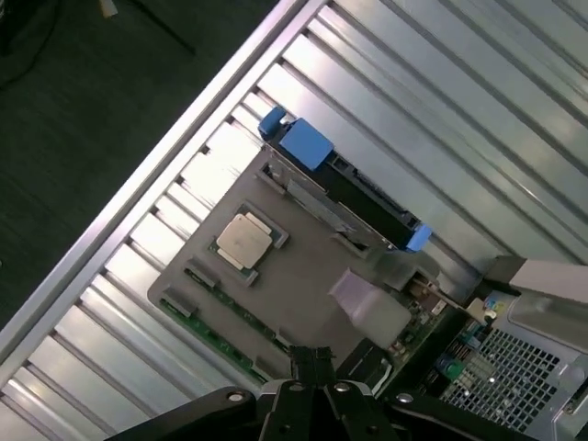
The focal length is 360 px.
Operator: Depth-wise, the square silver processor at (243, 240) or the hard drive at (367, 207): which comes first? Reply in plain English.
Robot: Checking the square silver processor at (243, 240) against the hard drive at (367, 207), the one with less depth is the hard drive.
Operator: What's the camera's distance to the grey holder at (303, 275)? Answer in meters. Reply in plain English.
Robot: Seen from the camera, the grey holder at (303, 275) lies at a depth of 0.358 m.
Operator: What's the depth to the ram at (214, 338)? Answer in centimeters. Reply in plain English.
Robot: From the viewpoint of this photo, the ram at (214, 338) is 33.9 cm away.
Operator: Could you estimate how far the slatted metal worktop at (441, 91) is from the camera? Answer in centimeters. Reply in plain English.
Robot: The z-distance from the camera to the slatted metal worktop at (441, 91) is 37.5 cm.
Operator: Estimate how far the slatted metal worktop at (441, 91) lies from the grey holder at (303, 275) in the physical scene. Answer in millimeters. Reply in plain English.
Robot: Going straight from the grey holder at (303, 275) to the slatted metal worktop at (441, 91) covers 239 mm.
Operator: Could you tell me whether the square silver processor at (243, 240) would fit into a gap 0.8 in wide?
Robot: no
